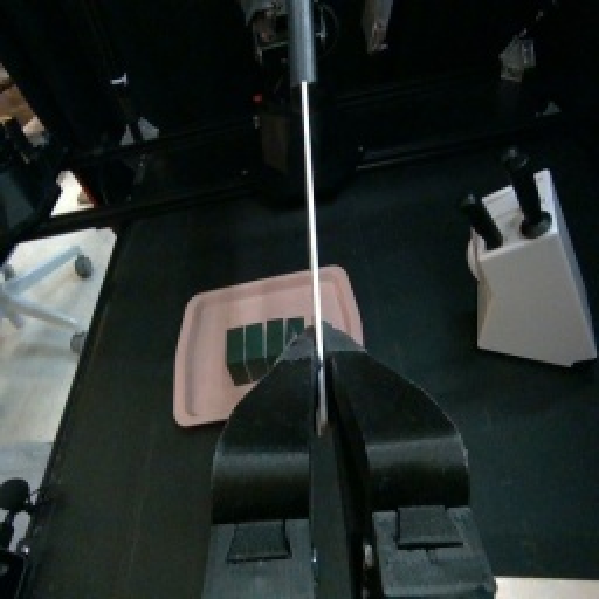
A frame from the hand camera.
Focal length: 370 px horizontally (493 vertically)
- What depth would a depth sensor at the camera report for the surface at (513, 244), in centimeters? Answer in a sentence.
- I'd estimate 31.9 cm.
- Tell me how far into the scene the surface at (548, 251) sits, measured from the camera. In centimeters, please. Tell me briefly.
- About 31.2 cm.
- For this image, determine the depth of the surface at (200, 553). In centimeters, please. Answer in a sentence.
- Its depth is about 32.6 cm.
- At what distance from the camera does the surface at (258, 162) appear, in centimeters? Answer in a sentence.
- The camera is 64.5 cm from the surface at (258, 162).
